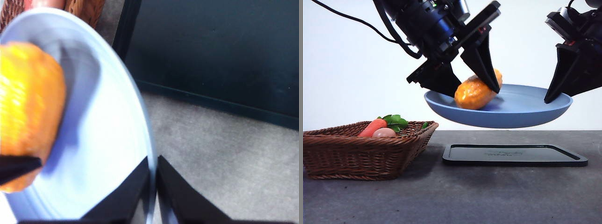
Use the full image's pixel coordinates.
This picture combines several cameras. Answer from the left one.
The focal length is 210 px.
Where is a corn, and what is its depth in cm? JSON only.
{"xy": [25, 107], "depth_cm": 13.1}
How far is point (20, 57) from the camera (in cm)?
13.3
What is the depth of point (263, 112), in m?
0.194
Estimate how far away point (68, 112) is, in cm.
16.4
